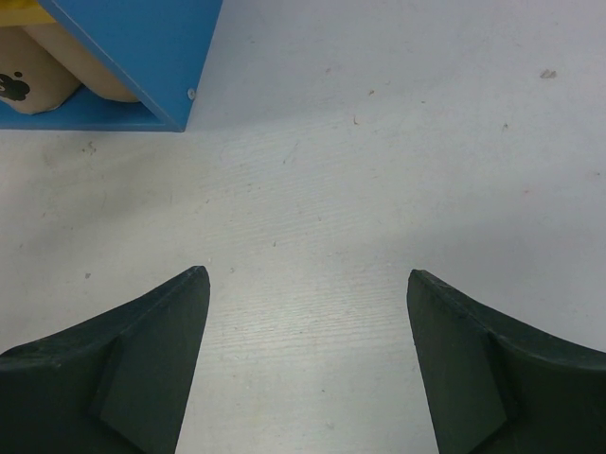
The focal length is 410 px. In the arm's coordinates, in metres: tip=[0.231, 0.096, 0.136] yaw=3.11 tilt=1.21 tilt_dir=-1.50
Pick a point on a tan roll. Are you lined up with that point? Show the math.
Tan roll: pixel (60, 43)
Where the gripper would land, going straight down: (359, 317)
Offset right in the image ≈ -0.215 m
Offset up in the image ≈ 0.203 m
Image right, in the arm's axes = (cos(yaw), sin(yaw)) = (cos(3.11), sin(3.11)) = (-1.000, 0.032)
Image up, in the arm's axes = (-sin(yaw), cos(yaw)) = (-0.032, -1.000)
Move = offset right × image right + offset up × image up = -0.215 × (-1.000, 0.032) + 0.203 × (-0.032, -1.000) = (0.209, -0.210) m
New position = tip + move = (0.231, 0.096) + (0.209, -0.210) = (0.440, -0.114) m
Length of the move = √(0.209² + (-0.210)²) = 0.296 m
Lined up (within 0.02 m)? 0.296 ≥ 0.02, so no
